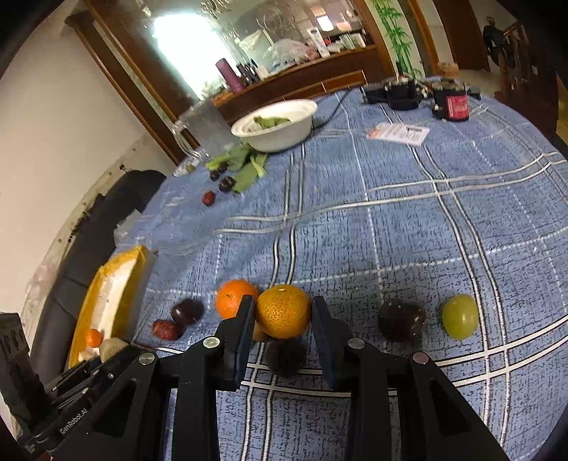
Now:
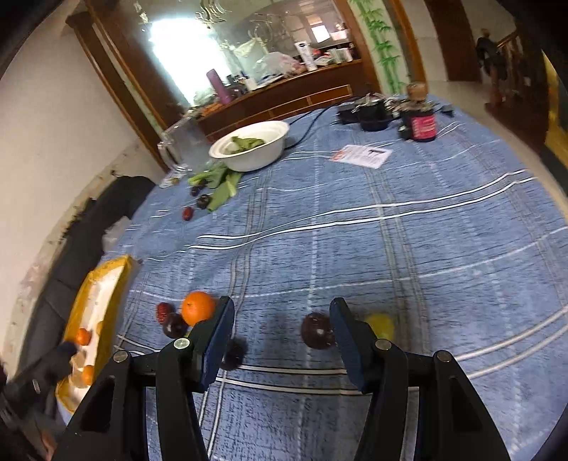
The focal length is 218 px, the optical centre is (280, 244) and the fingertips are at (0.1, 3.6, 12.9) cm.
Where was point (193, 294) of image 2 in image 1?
[229, 284]
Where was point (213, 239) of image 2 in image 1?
[244, 221]
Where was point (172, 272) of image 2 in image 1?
[194, 262]
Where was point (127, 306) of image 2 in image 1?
[143, 303]
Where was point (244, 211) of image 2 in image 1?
[279, 189]
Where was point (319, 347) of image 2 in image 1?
[400, 339]
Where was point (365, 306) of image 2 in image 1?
[440, 290]
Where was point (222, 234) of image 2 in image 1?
[255, 216]
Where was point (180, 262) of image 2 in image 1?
[204, 249]
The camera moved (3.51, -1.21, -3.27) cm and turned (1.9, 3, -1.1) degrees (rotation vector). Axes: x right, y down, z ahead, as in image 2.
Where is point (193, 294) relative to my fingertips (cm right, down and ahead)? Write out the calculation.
Same point in image 1: (229, 284)
Lens distortion: too large to triangulate
Estimated depth ≈ 19.4 cm
Right of the camera ≈ -8.4 cm
Down from the camera ≈ 4.8 cm
From the fingertips = (right, down, depth) - fingertips = (-8.4, 4.8, 19.4) - (0.1, 3.6, 12.9) = (-8.5, 1.2, 6.5) cm
Between the fingers? no
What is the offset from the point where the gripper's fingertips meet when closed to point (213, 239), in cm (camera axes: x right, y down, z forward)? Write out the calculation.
Same point in image 1: (244, 221)
Lens distortion: too large to triangulate
Estimated depth ≈ 27.3 cm
Right of the camera ≈ -8.7 cm
Down from the camera ≈ -0.7 cm
From the fingertips = (right, down, depth) - fingertips = (-8.7, -0.7, 27.3) - (0.1, 3.6, 12.9) = (-8.8, -4.3, 14.4) cm
Between the fingers? no
